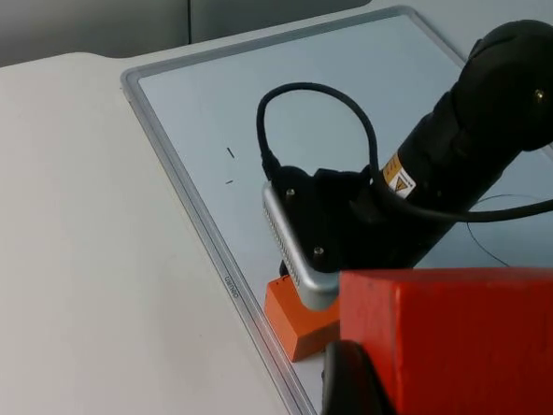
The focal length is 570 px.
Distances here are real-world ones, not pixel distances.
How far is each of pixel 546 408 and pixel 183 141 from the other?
51.2cm

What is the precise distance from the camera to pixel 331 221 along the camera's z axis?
34.0 centimetres

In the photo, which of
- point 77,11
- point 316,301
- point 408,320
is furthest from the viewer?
point 77,11

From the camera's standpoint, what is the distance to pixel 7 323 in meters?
0.449

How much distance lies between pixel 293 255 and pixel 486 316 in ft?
0.712

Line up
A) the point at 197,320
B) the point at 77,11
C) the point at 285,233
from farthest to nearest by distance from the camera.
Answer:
the point at 77,11, the point at 197,320, the point at 285,233

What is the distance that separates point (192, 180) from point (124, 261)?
0.104 meters

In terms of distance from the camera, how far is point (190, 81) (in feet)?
2.086

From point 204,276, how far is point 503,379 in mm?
407

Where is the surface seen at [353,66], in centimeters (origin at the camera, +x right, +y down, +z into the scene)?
(9.0, -16.5, 67.9)

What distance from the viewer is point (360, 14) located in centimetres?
74.6

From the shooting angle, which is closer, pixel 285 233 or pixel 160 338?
pixel 285 233

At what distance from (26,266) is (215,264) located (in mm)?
157

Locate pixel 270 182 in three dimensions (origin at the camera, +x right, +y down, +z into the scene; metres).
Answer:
(-0.004, -0.015, 0.349)

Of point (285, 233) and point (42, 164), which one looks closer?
point (285, 233)

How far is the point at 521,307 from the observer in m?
0.100

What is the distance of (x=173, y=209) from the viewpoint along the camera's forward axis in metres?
0.532

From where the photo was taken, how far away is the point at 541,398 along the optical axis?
0.099 metres

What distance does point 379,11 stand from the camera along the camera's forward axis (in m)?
0.750

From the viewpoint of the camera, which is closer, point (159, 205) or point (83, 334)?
point (83, 334)

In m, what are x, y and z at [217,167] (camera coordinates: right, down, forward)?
(-0.058, -0.039, 0.564)

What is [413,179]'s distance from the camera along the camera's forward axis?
0.332m

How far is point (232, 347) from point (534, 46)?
0.996 ft
